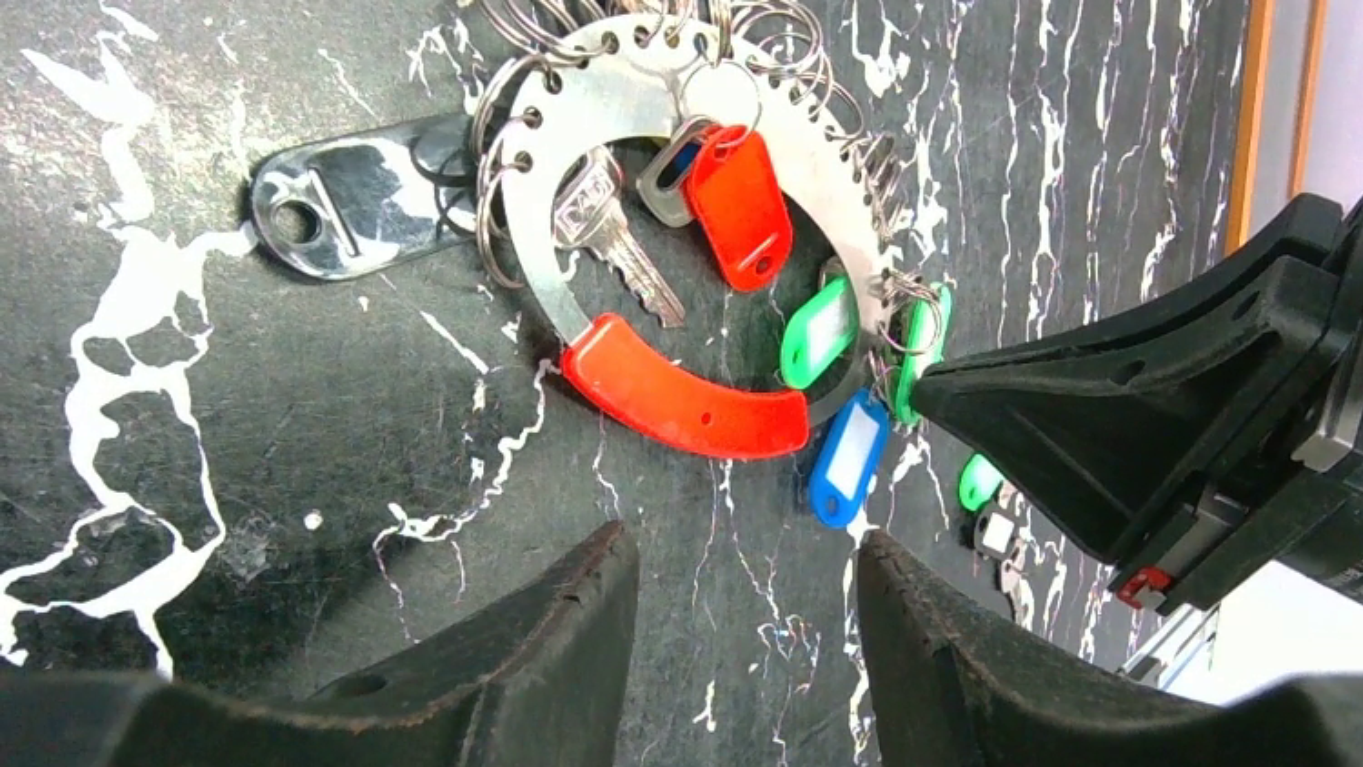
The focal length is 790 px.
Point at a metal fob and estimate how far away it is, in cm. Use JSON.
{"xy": [346, 200], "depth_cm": 13.3}
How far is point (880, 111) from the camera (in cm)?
23.9
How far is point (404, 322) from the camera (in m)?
0.143
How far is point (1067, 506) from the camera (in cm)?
23.0
